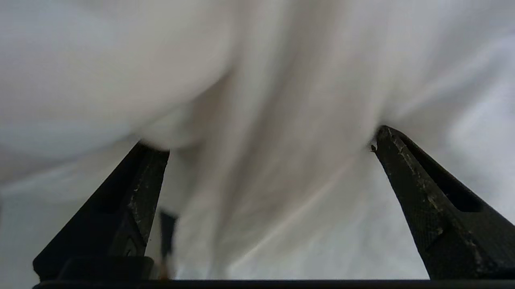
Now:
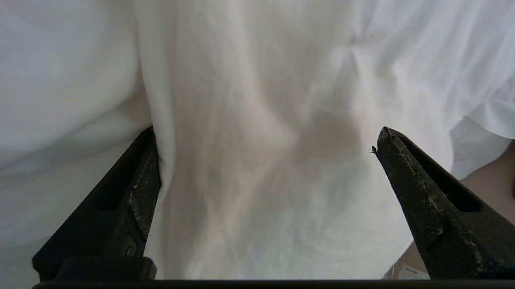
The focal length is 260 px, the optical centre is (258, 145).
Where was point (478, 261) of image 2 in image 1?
on the gripper
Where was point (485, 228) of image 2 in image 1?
on the gripper
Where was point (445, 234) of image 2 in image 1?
on the gripper
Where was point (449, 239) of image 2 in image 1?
on the gripper
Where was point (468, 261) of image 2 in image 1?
on the gripper
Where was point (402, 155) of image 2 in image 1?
on the gripper
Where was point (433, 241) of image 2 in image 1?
on the gripper
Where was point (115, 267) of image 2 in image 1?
on the gripper
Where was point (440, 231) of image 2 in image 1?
on the gripper
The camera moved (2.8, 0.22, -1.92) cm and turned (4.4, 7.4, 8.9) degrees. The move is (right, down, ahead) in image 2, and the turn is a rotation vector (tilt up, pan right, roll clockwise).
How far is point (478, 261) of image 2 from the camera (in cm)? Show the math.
Match in image 1: it moves with the camera, so can't triangulate
Depth ~ 6.5 cm
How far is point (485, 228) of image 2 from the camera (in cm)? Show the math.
Match in image 1: it moves with the camera, so can't triangulate
Depth ~ 7.0 cm
